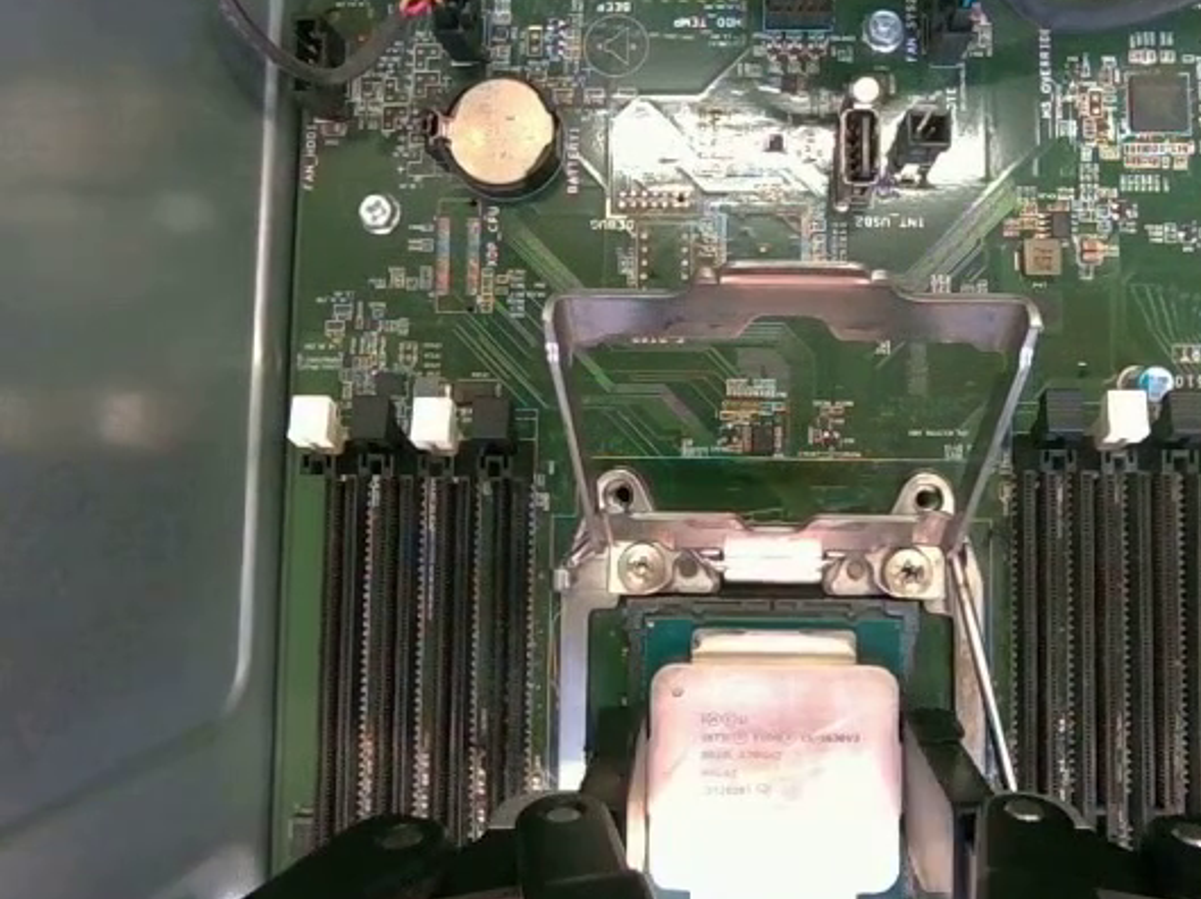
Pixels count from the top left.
please estimate depth for the chip near x=1158, y=94
Use cm. Leave out the unit. 16.8
What's the chip near x=1158, y=94's width (cm)? Leave out the unit. 1.2
